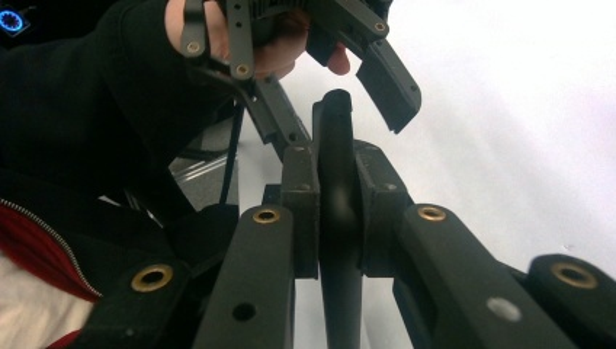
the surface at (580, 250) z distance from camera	20.3 cm
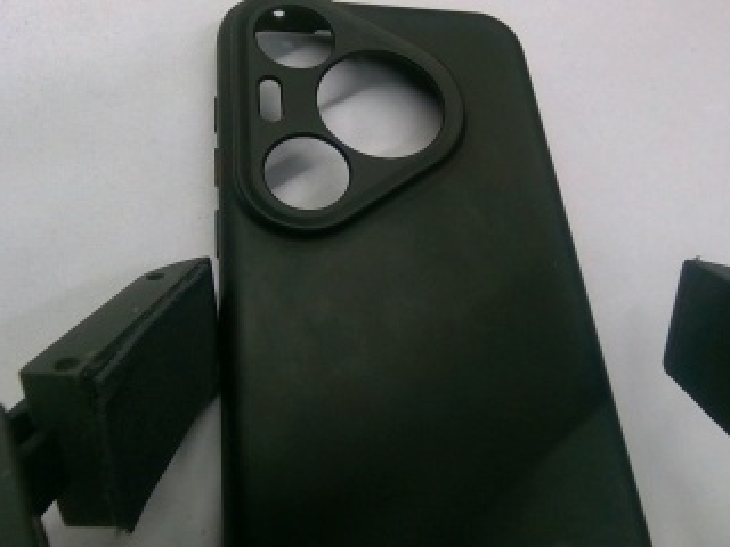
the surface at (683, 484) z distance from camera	10.6 cm
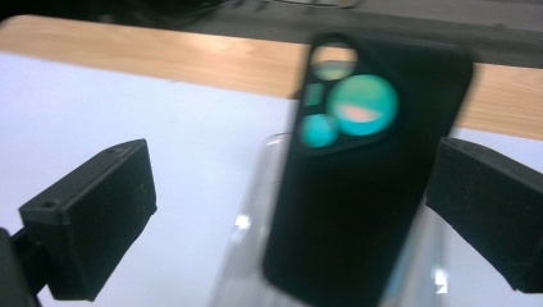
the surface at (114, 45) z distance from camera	40.2 cm
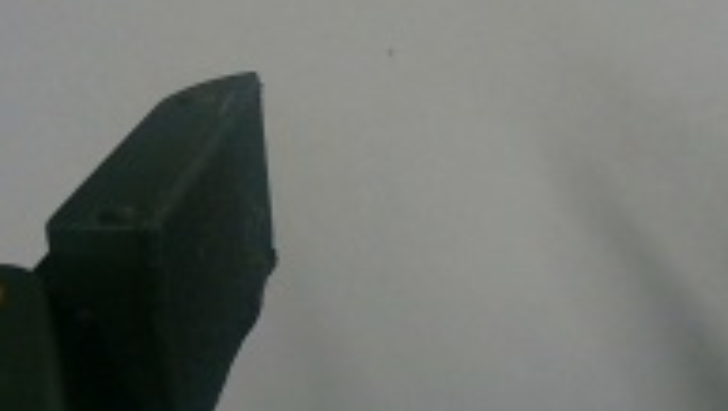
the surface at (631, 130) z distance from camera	16.3 cm
